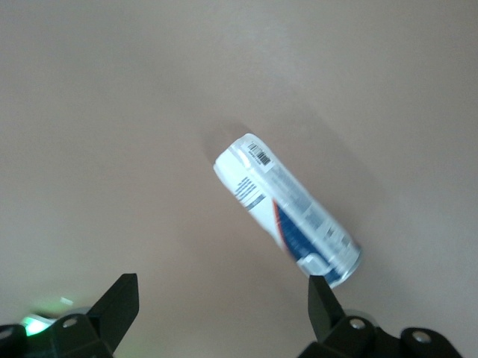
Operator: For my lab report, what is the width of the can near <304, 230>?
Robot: 7 cm
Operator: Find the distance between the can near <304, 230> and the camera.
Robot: 34 cm
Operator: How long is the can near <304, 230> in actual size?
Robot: 21 cm
